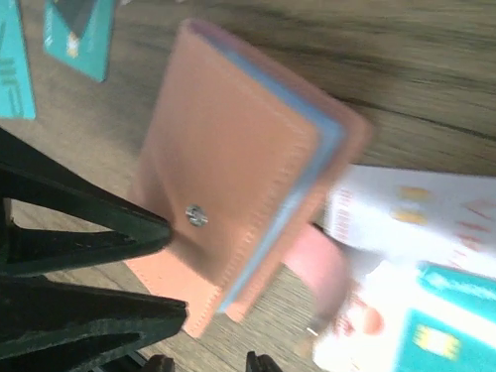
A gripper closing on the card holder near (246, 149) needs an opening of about 7.3 cm.
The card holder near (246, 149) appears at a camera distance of 12.1 cm.
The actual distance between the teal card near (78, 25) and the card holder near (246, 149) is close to 13.3 cm.
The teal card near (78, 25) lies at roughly 19.4 cm from the camera.
